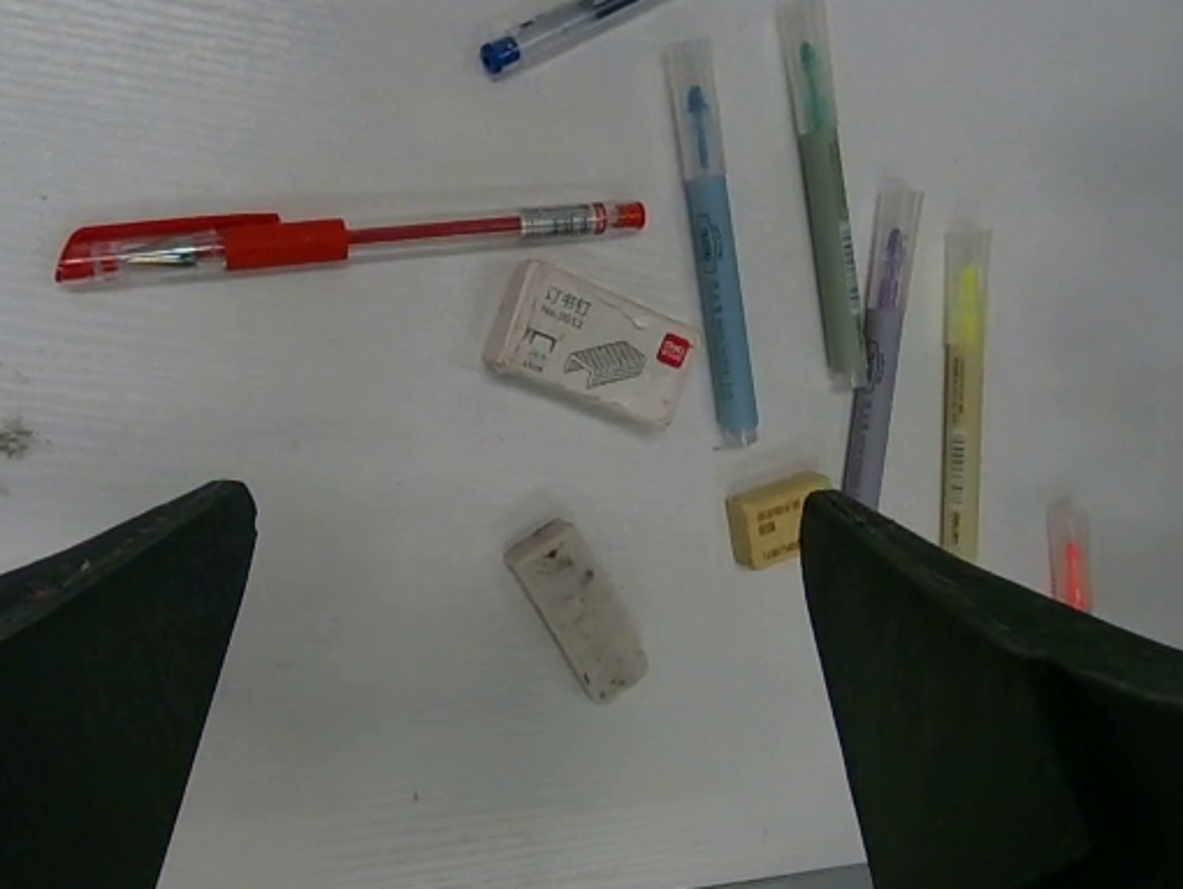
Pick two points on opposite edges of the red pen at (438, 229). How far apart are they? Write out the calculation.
True size: about 14.7 cm
Opposite edges: (62, 254), (645, 216)
Size in pixels = sqrt((645 - 62)^2 + (254 - 216)^2) = 584 px
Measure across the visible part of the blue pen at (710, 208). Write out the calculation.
True size: about 11.8 cm
Opposite edges: (686, 42), (744, 444)
Size in pixels = sqrt((744 - 686)^2 + (444 - 42)^2) = 406 px
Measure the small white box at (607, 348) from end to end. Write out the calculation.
True size: about 5.5 cm
Opposite edges: (501, 311), (685, 376)
Size in pixels = sqrt((685 - 501)^2 + (376 - 311)^2) = 195 px
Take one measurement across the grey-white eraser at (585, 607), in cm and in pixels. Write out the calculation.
True size: about 2.1 cm
Opposite edges: (550, 630), (613, 591)
Size in pixels = sqrt((613 - 550)^2 + (630 - 591)^2) = 74 px
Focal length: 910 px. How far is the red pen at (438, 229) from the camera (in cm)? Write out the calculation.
Depth = focal length * true size / size in pixels = 910 * 14.7 / 584 = 22.9 cm
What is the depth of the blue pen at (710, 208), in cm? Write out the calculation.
Depth = focal length * true size / size in pixels = 910 * 11.8 / 406 = 26.4 cm
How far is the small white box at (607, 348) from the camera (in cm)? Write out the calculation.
Depth = focal length * true size / size in pixels = 910 * 5.5 / 195 = 25.7 cm
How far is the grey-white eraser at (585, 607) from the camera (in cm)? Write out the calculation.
Depth = focal length * true size / size in pixels = 910 * 2.1 / 74 = 25.8 cm
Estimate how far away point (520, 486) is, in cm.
25.7
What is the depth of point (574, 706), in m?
0.273
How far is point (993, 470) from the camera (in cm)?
32.6
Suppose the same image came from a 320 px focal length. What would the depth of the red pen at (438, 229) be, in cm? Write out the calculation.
Depth = focal length * true size / size in pixels = 320 * 14.7 / 584 = 8.1 cm
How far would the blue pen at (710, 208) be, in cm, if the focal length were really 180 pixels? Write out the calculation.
Depth = focal length * true size / size in pixels = 180 * 11.8 / 406 = 5.2 cm
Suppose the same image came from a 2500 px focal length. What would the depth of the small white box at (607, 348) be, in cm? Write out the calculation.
Depth = focal length * true size / size in pixels = 2500 * 5.5 / 195 = 70.5 cm
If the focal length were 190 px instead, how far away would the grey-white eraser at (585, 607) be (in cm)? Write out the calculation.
Depth = focal length * true size / size in pixels = 190 * 2.1 / 74 = 5.4 cm
